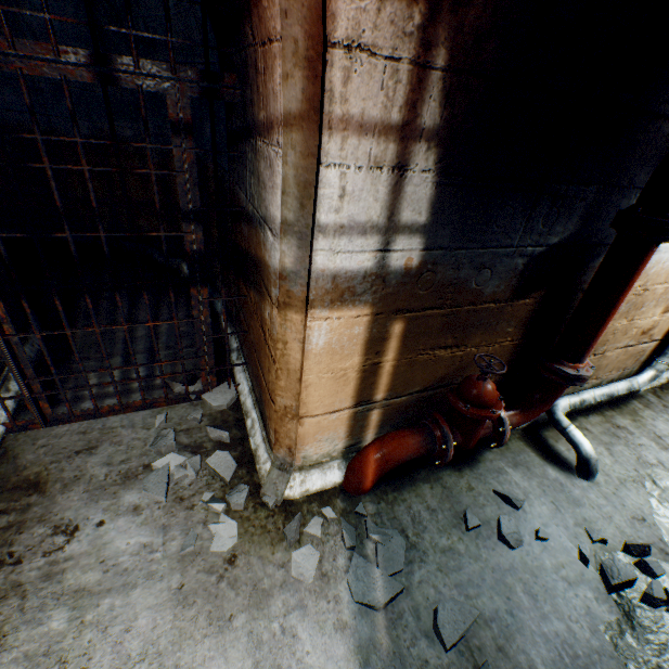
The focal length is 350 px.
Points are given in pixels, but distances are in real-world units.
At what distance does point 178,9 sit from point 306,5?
102 inches

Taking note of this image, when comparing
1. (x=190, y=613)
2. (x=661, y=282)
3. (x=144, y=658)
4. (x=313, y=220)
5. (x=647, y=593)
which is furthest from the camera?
(x=661, y=282)

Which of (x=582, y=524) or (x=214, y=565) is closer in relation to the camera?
(x=214, y=565)

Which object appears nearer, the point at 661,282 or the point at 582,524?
the point at 582,524

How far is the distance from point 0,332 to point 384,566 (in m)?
2.52

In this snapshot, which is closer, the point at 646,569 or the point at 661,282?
the point at 646,569

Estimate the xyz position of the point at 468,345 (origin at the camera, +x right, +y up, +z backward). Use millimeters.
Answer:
(849, -68, -2176)

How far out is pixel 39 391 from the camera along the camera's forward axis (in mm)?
2330

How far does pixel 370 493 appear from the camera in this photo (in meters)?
2.30

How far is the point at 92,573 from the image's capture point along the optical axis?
178 centimetres

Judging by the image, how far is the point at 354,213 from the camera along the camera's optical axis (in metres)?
1.39

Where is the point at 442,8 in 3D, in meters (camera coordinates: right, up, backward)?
(0.34, 1.02, -1.08)

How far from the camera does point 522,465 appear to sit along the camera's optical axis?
8.64 ft

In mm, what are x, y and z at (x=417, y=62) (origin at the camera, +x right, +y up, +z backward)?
(282, 916, -1159)

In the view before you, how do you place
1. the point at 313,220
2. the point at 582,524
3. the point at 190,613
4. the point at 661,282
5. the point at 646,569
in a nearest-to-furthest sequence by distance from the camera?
the point at 313,220, the point at 190,613, the point at 646,569, the point at 582,524, the point at 661,282

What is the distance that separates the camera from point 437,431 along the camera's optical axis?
232 cm

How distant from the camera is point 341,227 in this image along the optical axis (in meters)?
1.41

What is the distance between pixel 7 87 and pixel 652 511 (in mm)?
7575

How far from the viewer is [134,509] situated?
206 centimetres

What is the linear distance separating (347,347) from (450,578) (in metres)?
1.42

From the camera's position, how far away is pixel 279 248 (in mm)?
1519

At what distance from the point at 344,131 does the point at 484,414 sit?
1.81 meters

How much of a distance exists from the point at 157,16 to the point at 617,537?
212 inches
